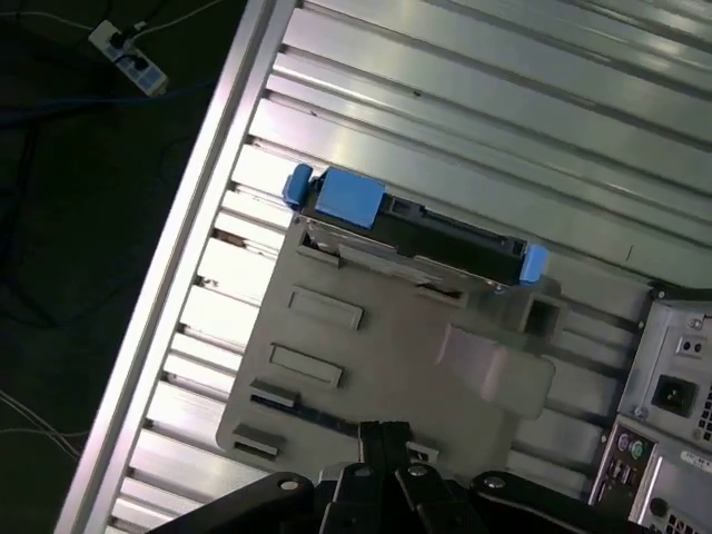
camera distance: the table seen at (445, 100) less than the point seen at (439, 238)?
No

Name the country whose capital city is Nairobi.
Kenya

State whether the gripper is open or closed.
The gripper appears to be closed.

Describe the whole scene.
A grey slotted fixture rests on a shiny, ribbed metal table, with a black device that has blue parts standing at its upper edge. A black gripper reaches in from the bottom, and part of a computer case with ports is visible on the right. The dark floor to the left has cables and a power strip on it.

